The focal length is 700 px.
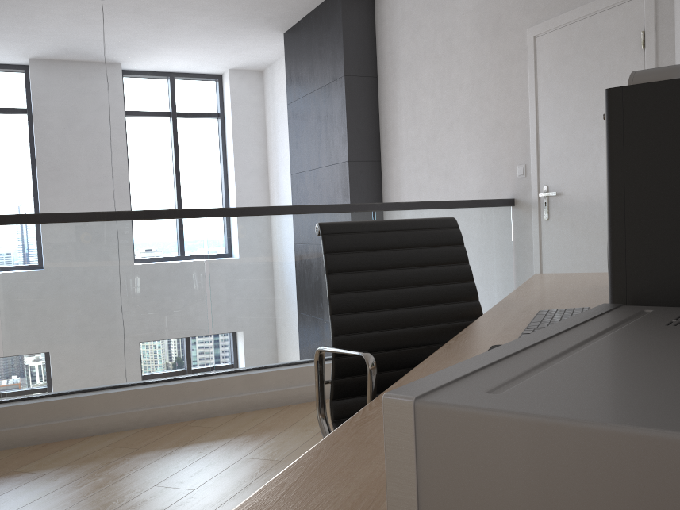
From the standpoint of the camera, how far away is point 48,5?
6.26m

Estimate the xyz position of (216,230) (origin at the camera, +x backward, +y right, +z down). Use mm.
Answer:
(-3797, -664, -131)

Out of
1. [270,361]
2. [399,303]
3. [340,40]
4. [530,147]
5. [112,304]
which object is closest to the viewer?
[399,303]

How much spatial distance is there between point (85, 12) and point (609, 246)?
22.4 feet

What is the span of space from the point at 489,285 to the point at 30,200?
6230 millimetres

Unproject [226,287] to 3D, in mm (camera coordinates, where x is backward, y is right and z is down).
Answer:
(-3826, -614, 177)

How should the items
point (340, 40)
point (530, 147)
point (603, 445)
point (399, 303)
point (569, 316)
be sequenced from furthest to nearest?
point (340, 40) → point (530, 147) → point (399, 303) → point (569, 316) → point (603, 445)

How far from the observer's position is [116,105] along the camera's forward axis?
846cm

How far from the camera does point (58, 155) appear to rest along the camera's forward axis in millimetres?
8222

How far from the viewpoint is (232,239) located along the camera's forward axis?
12.6 feet

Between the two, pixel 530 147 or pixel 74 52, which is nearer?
pixel 530 147

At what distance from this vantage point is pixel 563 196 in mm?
4117

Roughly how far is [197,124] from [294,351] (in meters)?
6.00

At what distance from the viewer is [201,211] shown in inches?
147

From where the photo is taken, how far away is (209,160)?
9385mm

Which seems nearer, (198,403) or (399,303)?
(399,303)

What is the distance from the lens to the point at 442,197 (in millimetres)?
5352

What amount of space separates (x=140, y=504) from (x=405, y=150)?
12.9 feet

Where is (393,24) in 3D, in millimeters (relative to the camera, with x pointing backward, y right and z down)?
(-5904, 445, -1928)

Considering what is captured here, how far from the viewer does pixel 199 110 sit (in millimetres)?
9321

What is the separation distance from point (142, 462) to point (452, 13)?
3.73m

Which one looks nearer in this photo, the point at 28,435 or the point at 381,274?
the point at 381,274

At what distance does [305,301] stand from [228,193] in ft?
18.4
